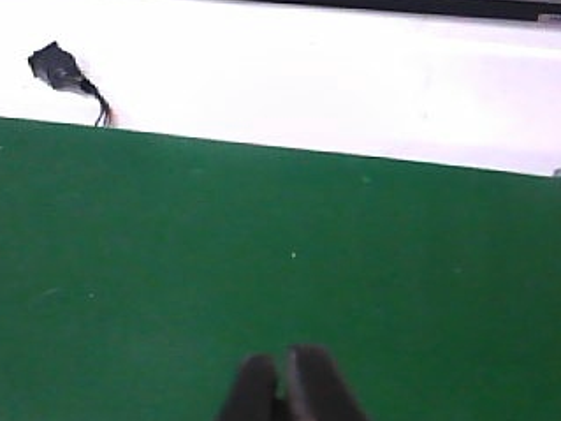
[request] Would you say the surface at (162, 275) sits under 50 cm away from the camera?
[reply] yes
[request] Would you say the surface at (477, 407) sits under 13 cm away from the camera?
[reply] no
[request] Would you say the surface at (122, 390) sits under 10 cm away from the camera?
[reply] no
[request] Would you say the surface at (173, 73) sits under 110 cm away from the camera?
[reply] yes
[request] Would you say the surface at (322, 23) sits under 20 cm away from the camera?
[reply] no
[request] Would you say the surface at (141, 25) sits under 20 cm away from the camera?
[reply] no
